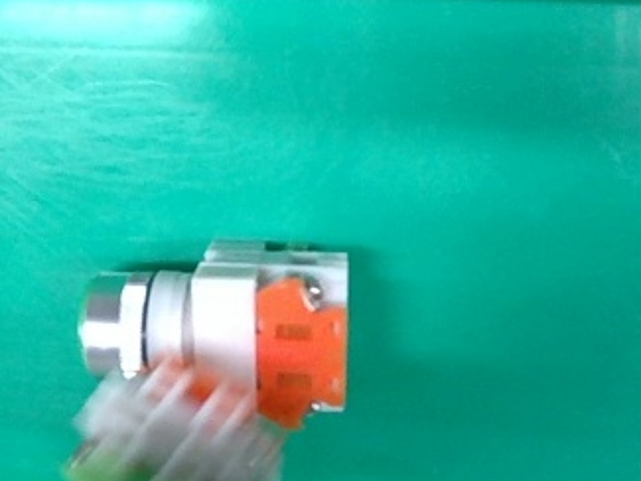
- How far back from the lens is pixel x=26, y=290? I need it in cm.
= 19.8
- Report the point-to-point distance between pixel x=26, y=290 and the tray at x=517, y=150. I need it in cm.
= 12.9
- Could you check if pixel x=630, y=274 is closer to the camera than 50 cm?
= yes
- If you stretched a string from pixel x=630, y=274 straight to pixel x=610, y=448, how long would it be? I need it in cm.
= 4.8
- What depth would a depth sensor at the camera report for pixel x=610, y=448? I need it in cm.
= 20.7
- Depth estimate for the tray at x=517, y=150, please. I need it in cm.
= 18.6
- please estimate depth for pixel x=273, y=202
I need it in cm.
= 19.0
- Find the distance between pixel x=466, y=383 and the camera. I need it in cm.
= 20.3
